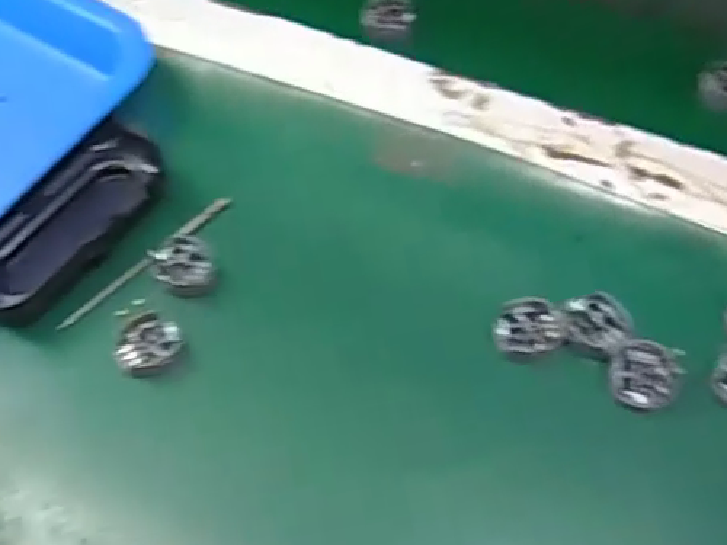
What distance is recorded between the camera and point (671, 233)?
0.387 metres

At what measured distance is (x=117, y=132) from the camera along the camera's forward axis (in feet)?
1.318

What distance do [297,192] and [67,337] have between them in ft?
0.432

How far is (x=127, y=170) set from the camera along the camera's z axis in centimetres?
40.2

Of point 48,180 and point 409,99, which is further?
point 409,99

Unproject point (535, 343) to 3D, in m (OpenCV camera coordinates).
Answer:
(0.074, 0.031, 0.362)

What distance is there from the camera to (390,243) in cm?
42.8

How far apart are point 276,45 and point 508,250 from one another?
16.8 cm

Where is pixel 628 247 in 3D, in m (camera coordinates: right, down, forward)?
(0.124, -0.012, 0.395)

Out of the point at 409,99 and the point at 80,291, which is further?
the point at 409,99

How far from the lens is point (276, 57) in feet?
1.466

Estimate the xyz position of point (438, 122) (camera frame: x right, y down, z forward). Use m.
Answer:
(0.039, -0.077, 0.431)

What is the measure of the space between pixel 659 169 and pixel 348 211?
0.511ft

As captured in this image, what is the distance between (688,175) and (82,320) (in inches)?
11.88

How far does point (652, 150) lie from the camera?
0.424 metres

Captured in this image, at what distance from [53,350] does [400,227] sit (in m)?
0.180

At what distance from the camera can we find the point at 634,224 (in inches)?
15.47

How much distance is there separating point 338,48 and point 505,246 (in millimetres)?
145

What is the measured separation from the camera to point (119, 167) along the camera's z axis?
402mm

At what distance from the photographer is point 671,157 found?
422 mm
